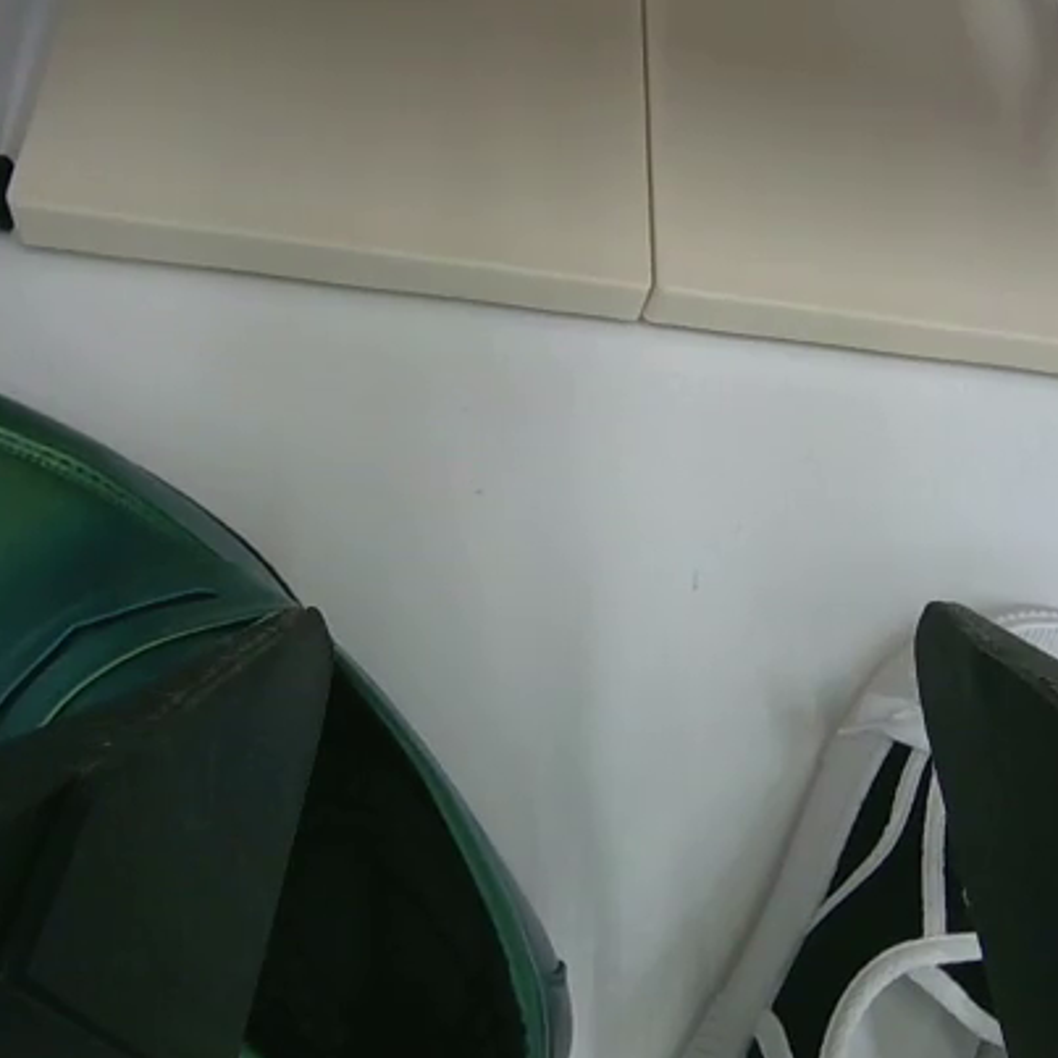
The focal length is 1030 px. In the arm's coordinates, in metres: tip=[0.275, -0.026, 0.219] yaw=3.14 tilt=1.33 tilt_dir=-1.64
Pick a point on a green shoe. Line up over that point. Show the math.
Green shoe: at (11, 571)
Spot straight below the gripper: (469, 832)
Gap right in the image ~ -0.127 m
Gap up in the image ~ 0.049 m
Image right, in the arm's axes = (cos(yaw), sin(yaw)) = (cos(3.14), sin(3.14)) = (-1.000, 0.002)
Image up, in the arm's axes = (-sin(yaw), cos(yaw)) = (-0.002, -1.000)
Move = gap right * image right + gap up * image up = -0.127 * (-1.000, 0.002) + 0.049 * (-0.002, -1.000) = (0.127, -0.049) m
Target = tip + move = (0.275, -0.026) + (0.127, -0.049) = (0.402, -0.075) m
Distance to move = sqrt(0.127**2 + (-0.049)**2) = 0.136 m
Lined up to begin with (within 0.02 m)? 0.136 >= 0.02, so no
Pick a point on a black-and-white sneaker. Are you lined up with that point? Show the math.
Black-and-white sneaker: at (851, 1022)
Spot straight below the gripper: (469, 832)
Gap right in the image ~ 0.090 m
Gap up in the image ~ -0.054 m
Image right, in the arm's axes = (cos(yaw), sin(yaw)) = (cos(3.14), sin(3.14)) = (-1.000, 0.002)
Image up, in the arm's axes = (-sin(yaw), cos(yaw)) = (-0.002, -1.000)
Move = gap right * image right + gap up * image up = 0.090 * (-1.000, 0.002) + (-0.054) * (-0.002, -1.000) = (-0.090, 0.054) m
Target = tip + move = (0.275, -0.026) + (-0.090, 0.054) = (0.185, 0.028) m
Distance to move = sqrt((-0.090)**2 + 0.054**2) = 0.105 m
Lined up (within 0.02 m)? 0.105 >= 0.02, so no
